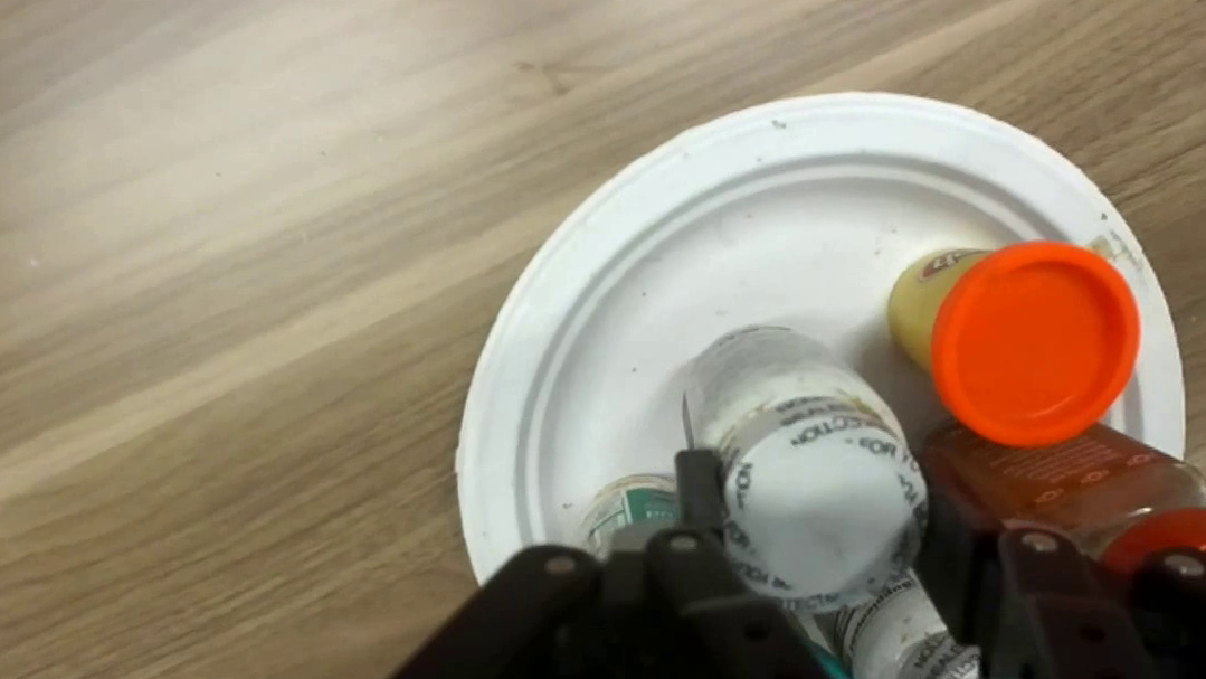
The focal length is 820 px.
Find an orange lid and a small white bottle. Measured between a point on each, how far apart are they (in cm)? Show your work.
Orange lid: pixel (1035, 326), depth ≈ 20.0 cm
Small white bottle: pixel (826, 496), depth ≈ 15.1 cm
Gap in the image plane ≈ 7.0 cm
Depth gap = 20.0 - 15.1 = 4.9 cm
Straight-line distance = sqrt(gap in the image plane^2 + depth gap^2) = sqrt(7.0^2 + 4.9^2) = 8.5 cm
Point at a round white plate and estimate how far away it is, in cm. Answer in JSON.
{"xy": [762, 225], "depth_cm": 23.8}
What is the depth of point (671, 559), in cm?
12.1
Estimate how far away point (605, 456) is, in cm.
25.3
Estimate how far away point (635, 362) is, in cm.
24.6
